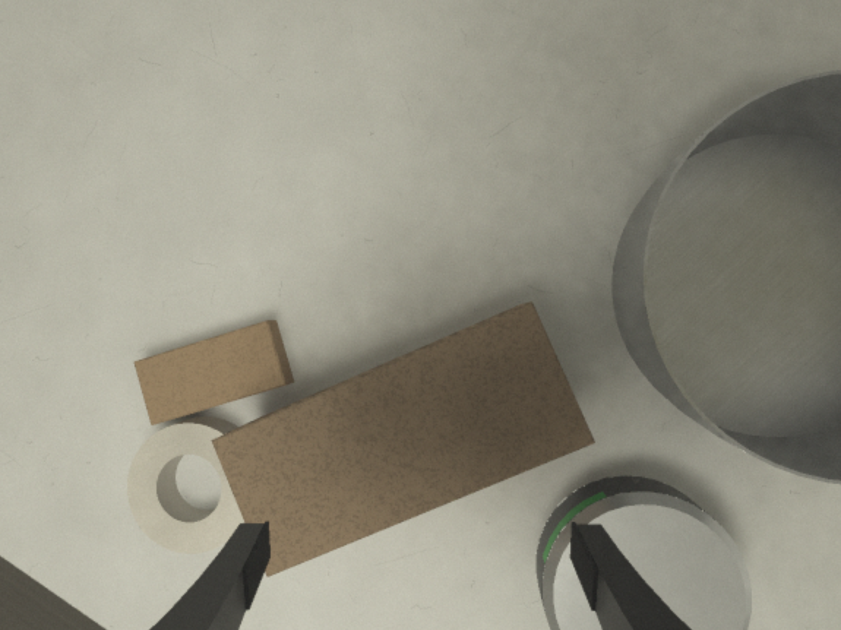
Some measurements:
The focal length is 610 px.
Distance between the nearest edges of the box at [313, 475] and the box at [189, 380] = 0.4 inches
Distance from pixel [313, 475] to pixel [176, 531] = 3.7 inches
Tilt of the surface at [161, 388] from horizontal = 0°
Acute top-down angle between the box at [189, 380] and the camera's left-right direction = 17°
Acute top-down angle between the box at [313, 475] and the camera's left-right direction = 24°
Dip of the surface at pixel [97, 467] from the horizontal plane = 0°
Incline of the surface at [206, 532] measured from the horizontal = 0°
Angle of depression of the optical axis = 85°
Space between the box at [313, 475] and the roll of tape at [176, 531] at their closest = 0.3 inches
